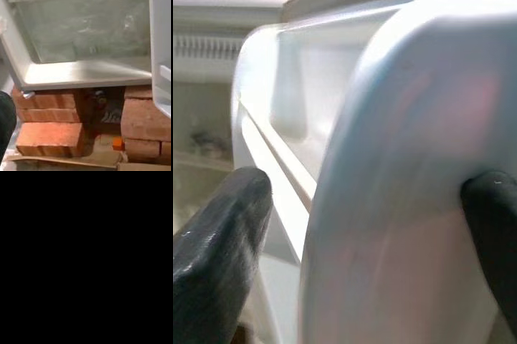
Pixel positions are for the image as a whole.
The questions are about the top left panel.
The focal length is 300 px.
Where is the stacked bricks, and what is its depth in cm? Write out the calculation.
Pixel: (50, 133)
Opposite edges: (51, 155), (52, 90)
Size in pixels = sqrt((52 - 51)**2 + (155 - 90)**2) = 65 px
Actual size ~ 21.5 cm
Distance = focal length * actual size / size in pixels = 300 * 21.5 / 65 = 99.2 cm
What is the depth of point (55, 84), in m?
0.884
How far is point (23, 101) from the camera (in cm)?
95.8
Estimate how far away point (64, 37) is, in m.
0.871
